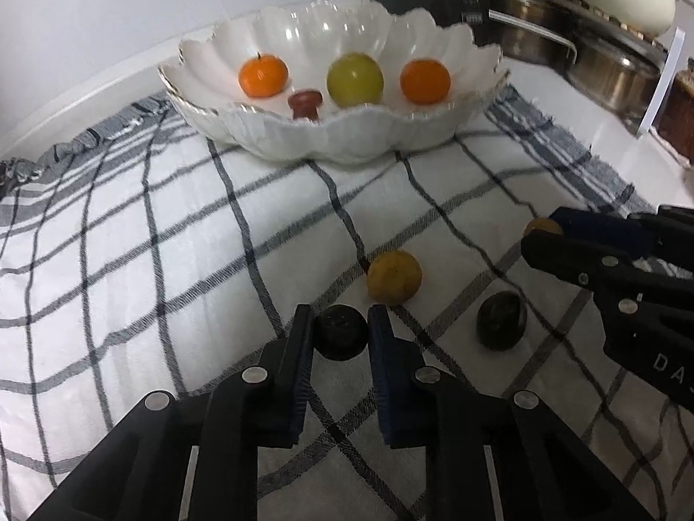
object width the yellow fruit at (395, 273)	26 mm
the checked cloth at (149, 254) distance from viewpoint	177 mm
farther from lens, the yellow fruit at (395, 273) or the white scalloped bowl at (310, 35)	The white scalloped bowl
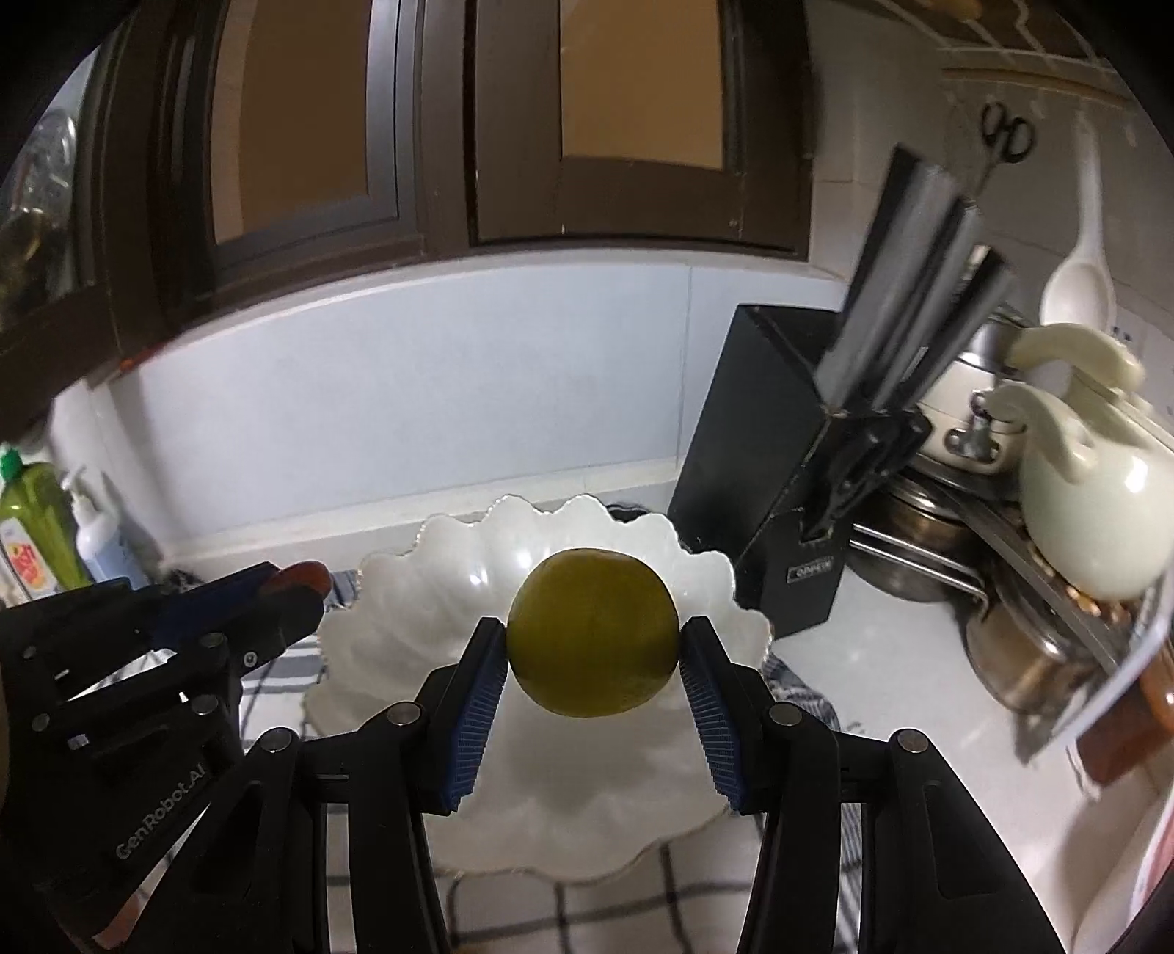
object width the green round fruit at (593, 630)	43 mm
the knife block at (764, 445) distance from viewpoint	251 mm
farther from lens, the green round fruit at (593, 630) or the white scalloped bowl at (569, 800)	The white scalloped bowl
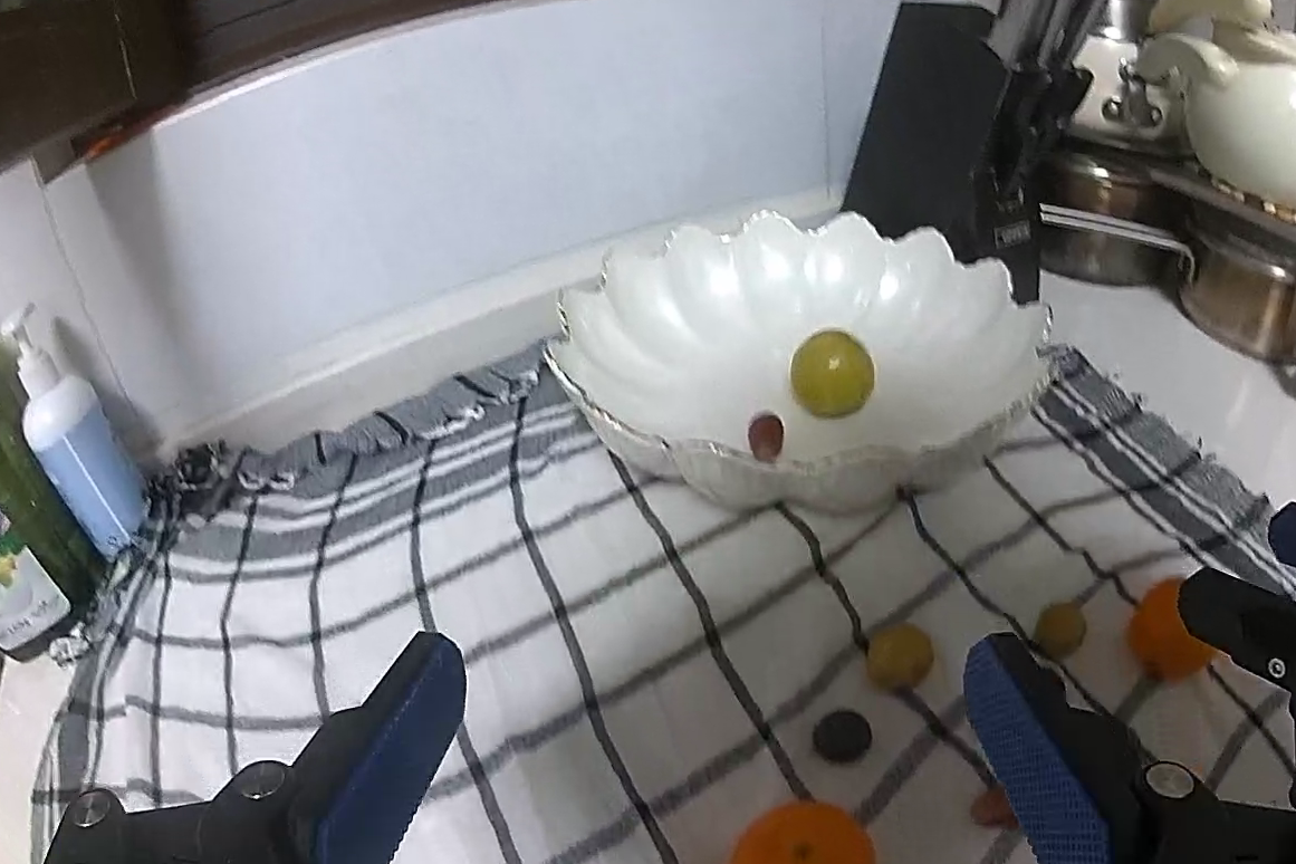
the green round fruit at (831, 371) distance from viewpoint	364 mm
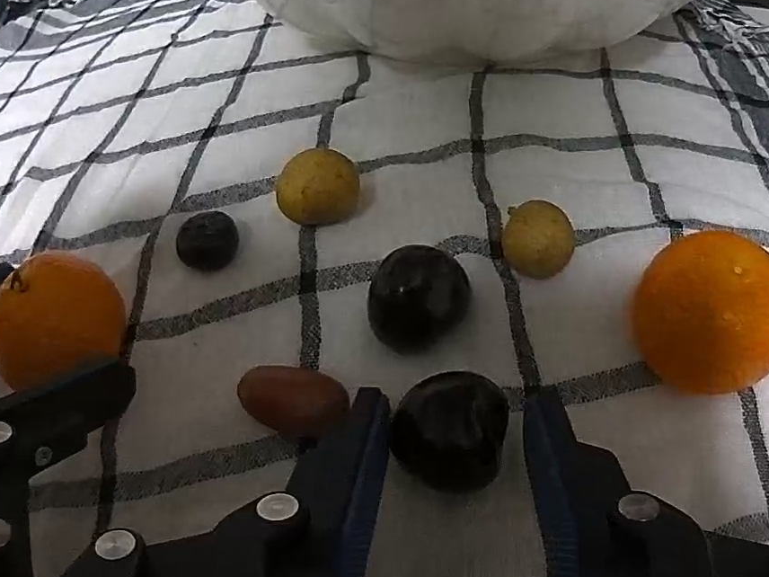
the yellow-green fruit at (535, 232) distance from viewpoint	157 mm
